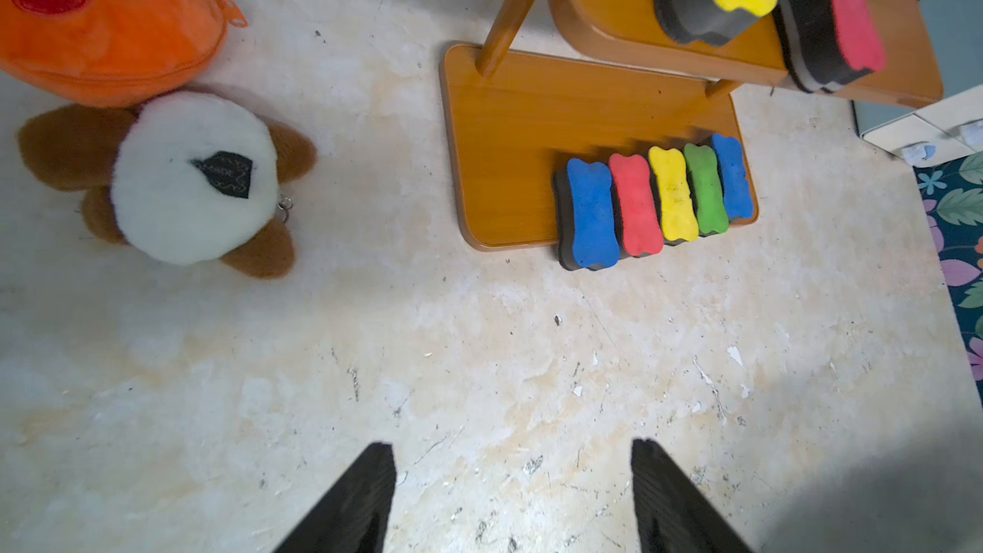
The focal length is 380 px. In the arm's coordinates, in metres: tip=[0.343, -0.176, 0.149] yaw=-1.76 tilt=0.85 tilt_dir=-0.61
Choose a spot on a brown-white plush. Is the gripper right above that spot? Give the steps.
Brown-white plush: at (180, 168)
Going straight down, the gripper lands at: (420, 408)
Gap right in the picture: about -0.115 m
Gap up in the picture: about 0.097 m
Picture right, in the arm's axes = (cos(yaw), sin(yaw)) = (cos(-1.76), sin(-1.76)) = (-0.188, -0.982)
Picture up, in the arm's axes = (-sin(yaw), cos(yaw)) = (0.982, -0.188)
Move = gap right * picture right + gap up * picture up = -0.115 * (-0.188, -0.982) + 0.097 * (0.982, -0.188) = (0.117, 0.095) m
Target = tip + move = (0.343, -0.176) + (0.117, 0.095) = (0.460, -0.081) m
Distance to move = sqrt(0.117^2 + 0.095^2) = 0.151 m
Lined up (within 0.02 m)? 0.151 >= 0.02, so no
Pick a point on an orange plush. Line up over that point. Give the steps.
Orange plush: at (113, 24)
Going straight down, the gripper lands at: (420, 408)
Gap right in the picture: about -0.139 m
Gap up in the picture: about 0.141 m
Picture right, in the arm's axes = (cos(yaw), sin(yaw)) = (cos(-1.76), sin(-1.76)) = (-0.188, -0.982)
Picture up, in the arm's axes = (-sin(yaw), cos(yaw)) = (0.982, -0.188)
Move = gap right * picture right + gap up * picture up = -0.139 * (-0.188, -0.982) + 0.141 * (0.982, -0.188) = (0.165, 0.110) m
Target = tip + move = (0.343, -0.176) + (0.165, 0.110) = (0.508, -0.066) m
Distance to move = sqrt(0.165^2 + 0.110^2) = 0.198 m
Lined up before moving (within 0.02 m)? 0.198 >= 0.02, so no
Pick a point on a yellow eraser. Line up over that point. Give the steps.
Yellow eraser: at (666, 159)
Going straight down, the gripper lands at: (420, 408)
Gap right in the picture: about 0.169 m
Gap up in the picture: about 0.165 m
Picture right, in the arm's axes = (cos(yaw), sin(yaw)) = (cos(-1.76), sin(-1.76)) = (-0.188, -0.982)
Picture up, in the arm's axes = (-sin(yaw), cos(yaw)) = (0.982, -0.188)
Move = gap right * picture right + gap up * picture up = 0.169 * (-0.188, -0.982) + 0.165 * (0.982, -0.188) = (0.130, -0.197) m
Target = tip + move = (0.343, -0.176) + (0.130, -0.197) = (0.473, -0.373) m
Distance to move = sqrt(0.130^2 + (-0.197)^2) = 0.236 m
Lined up before moving (within 0.02 m)? 0.236 >= 0.02, so no
